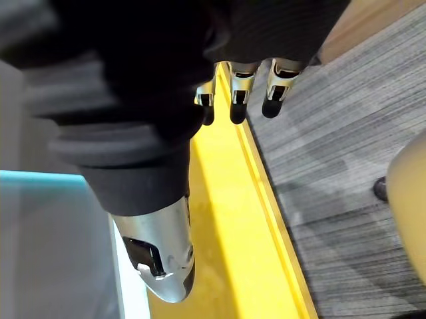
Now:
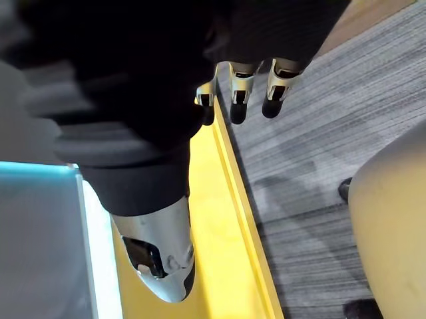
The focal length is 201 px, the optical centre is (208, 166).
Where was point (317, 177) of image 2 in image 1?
[349, 176]
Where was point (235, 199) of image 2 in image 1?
[263, 201]
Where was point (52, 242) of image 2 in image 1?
[83, 246]
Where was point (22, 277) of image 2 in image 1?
[55, 280]
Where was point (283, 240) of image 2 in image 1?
[315, 245]
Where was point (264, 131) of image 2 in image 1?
[288, 132]
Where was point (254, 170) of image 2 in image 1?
[280, 172]
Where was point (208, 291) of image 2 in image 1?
[237, 296]
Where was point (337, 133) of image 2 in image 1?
[368, 129]
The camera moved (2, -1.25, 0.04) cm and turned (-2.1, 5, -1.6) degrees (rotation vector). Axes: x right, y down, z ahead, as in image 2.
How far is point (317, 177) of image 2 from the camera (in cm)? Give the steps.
In image 1: (349, 176)
Lens distortion: small
Without the rotation = (349, 176) rotated by (2.1, -5, 1.6) degrees = (324, 172)
Parallax in x = 324 - 317 = 7 px, too small to triangulate
Depth by eye ≈ 56.7 cm
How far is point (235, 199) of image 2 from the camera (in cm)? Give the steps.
In image 1: (263, 201)
Lens distortion: small
Without the rotation = (263, 201) rotated by (2.1, -5, 1.6) degrees = (243, 194)
Parallax in x = 243 - 235 = 8 px, too small to triangulate
Depth by eye ≈ 48.5 cm
